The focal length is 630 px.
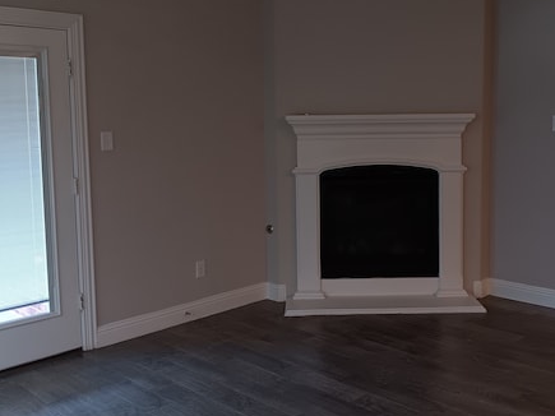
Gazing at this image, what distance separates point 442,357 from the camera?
12.2ft

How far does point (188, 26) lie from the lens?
4.38 m

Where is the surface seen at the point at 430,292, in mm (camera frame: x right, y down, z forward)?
(1174, 650, 4802)

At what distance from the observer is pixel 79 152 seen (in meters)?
3.90

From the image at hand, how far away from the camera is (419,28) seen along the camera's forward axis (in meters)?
4.64

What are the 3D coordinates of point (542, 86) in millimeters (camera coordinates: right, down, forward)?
(1953, -895, 4486)

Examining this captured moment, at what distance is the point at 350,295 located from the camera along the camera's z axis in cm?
485

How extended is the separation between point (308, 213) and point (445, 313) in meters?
1.25

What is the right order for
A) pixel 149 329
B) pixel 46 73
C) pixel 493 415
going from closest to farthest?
pixel 493 415, pixel 46 73, pixel 149 329

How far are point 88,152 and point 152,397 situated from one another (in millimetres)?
1524

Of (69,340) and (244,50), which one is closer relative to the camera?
(69,340)

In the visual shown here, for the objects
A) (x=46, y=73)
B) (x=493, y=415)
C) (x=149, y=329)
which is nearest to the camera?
(x=493, y=415)

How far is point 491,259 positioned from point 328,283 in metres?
1.33

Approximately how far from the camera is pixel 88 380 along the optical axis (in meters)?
3.63

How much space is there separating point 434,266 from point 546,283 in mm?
840

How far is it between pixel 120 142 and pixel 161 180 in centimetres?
40

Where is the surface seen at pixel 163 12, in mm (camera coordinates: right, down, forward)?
(-756, -1309, 4230)

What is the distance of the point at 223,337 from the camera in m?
4.25

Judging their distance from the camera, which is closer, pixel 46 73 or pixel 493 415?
pixel 493 415

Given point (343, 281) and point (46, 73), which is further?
point (343, 281)

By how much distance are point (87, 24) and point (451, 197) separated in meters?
2.79

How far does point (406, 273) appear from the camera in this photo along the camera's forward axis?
4.84 m

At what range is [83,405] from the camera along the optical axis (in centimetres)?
333
